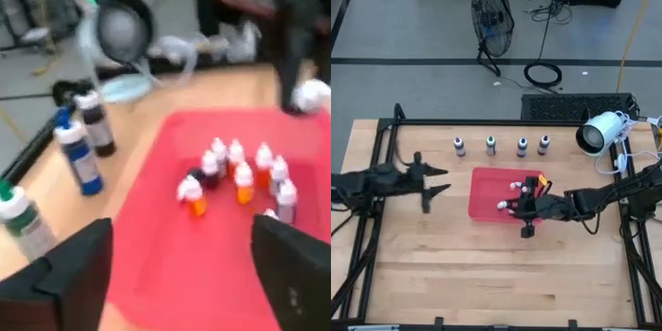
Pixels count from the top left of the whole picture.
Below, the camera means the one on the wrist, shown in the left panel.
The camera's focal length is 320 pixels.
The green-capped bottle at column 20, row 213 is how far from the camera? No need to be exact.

29 centimetres or so.

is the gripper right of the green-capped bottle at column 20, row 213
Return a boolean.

True

